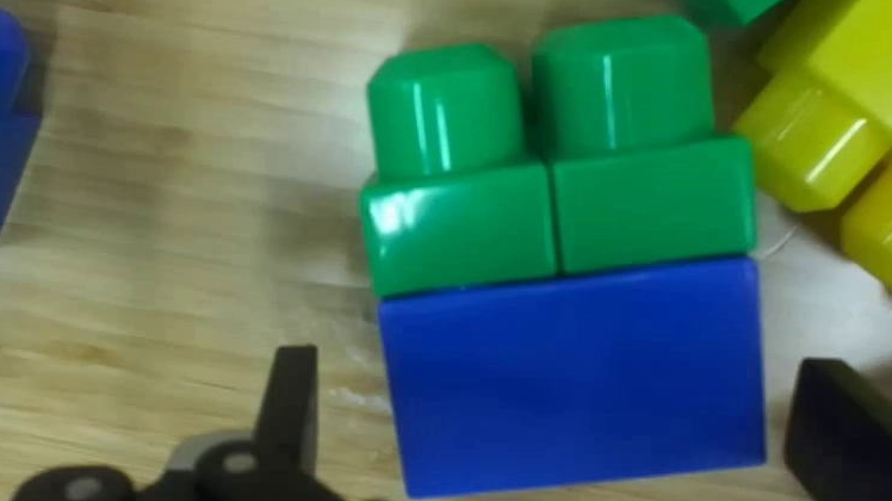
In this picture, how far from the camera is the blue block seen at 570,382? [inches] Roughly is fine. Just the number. 6
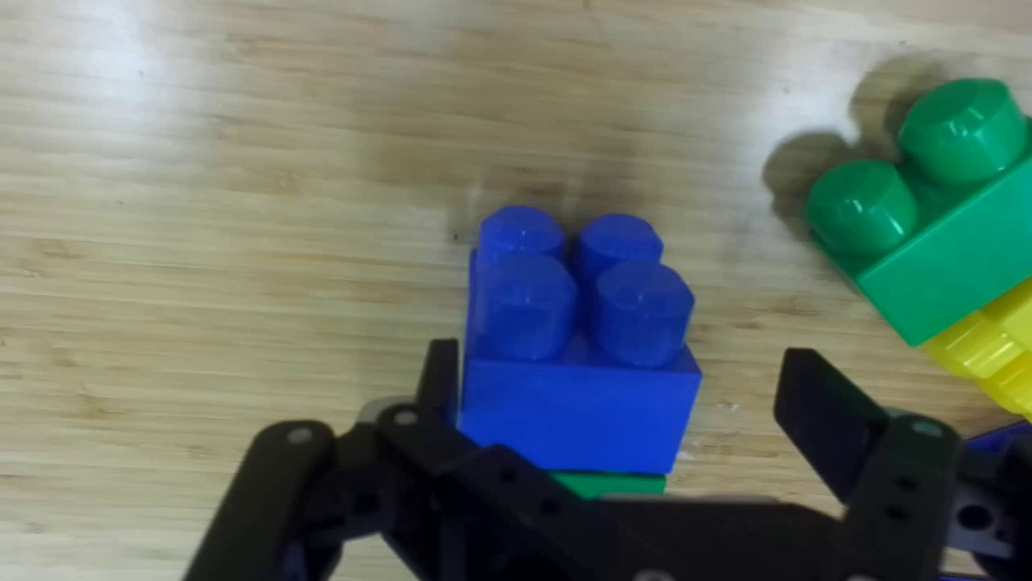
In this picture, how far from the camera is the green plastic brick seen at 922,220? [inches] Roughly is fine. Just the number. 7
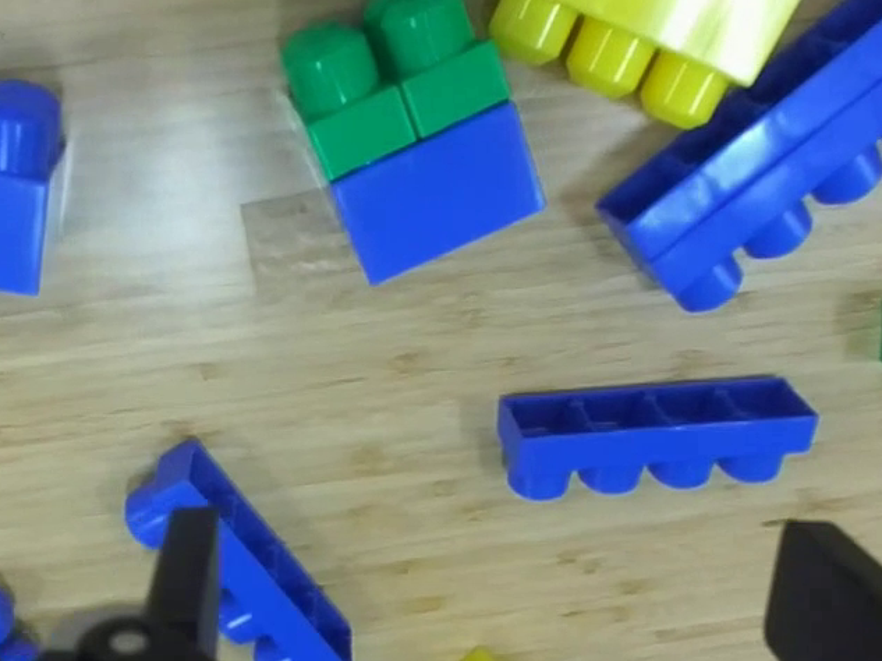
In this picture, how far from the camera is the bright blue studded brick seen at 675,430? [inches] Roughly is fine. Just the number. 17
